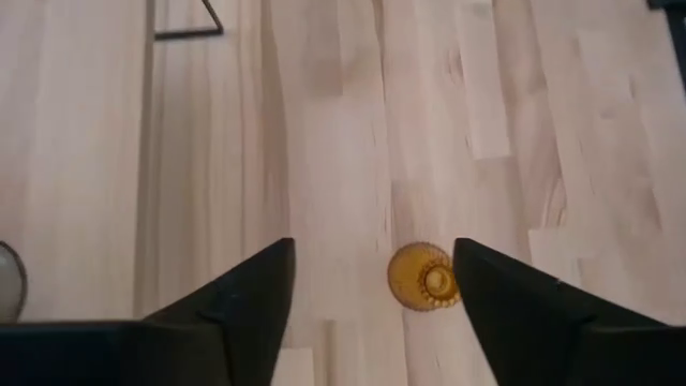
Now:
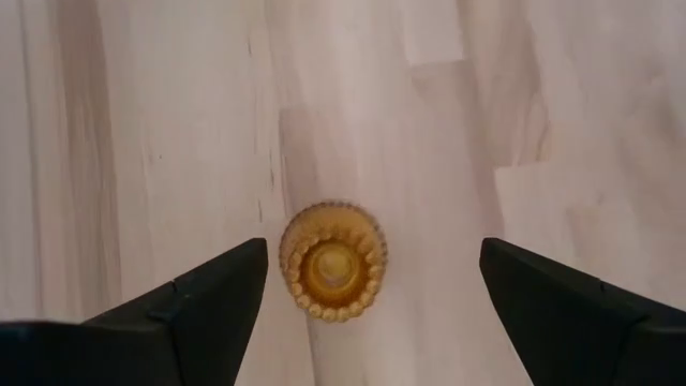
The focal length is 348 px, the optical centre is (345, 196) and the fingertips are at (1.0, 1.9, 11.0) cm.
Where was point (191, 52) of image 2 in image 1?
[338, 140]
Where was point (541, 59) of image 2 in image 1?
[563, 157]
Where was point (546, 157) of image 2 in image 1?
[564, 223]
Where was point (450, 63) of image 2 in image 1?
[502, 158]
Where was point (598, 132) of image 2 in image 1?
[601, 209]
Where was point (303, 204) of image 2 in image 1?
[404, 243]
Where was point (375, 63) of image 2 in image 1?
[453, 156]
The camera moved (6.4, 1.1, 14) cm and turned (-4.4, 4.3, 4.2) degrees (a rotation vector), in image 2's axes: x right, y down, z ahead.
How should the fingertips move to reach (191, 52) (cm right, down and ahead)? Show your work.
Same point in image 1: (338, 140)
Lens distortion: small
Without the rotation = (338, 140) rotated by (4.4, -4.3, -4.2) degrees = (306, 114)
Disparity in x = 306 - 191 = 115 px
Pixels from centre = 306 - 345 = -39 px
Depth = (focal length × move right - pixels from centre × move ahead) / disparity = (348 × 6.4 - (-39) × 14) / 115 = (2227.2 - (-546)) / 115 = 2773.2 / 115 = 24.1 cm
Right of the camera ≈ -10.8 cm
Down from the camera ≈ -10.2 cm
Offset = (right, down, depth) - fingertips = (-10.8, -10.2, 24.1) - (1.0, 1.9, 11.0) = (-11.8, -12.1, 13.1) cm
Would the fingertips close on that exact spot? no
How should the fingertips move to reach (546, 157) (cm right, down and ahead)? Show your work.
Same point in image 1: (564, 223)
Lens distortion: small
Without the rotation = (564, 223) rotated by (4.4, -4.3, -4.2) degrees = (529, 181)
Disparity in y = 181 - 157 = 24 px
Pixels from centre = 181 - 196 = -15 px
Depth = (focal length × move down - pixels from centre × move ahead) / disparity = (348 × 1.1 - (-15) × 14) / 24 = (382.8 - (-210)) / 24 = 592.8 / 24 = 24.7 cm
Right of the camera = (x - centre x) × depth / focal length = (546 - 345) × 24.7 / 348 = 14.3 cm
Down from the camera = (y - centre y) × depth / focal length = (157 - 196) × 24.7 / 348 = -2.8 cm
Offset = (right, down, depth) - fingertips = (14.3, -2.8, 24.7) - (1.0, 1.9, 11.0) = (13.3, -4.7, 13.7) cm
Would the fingertips close on that exact spot? no
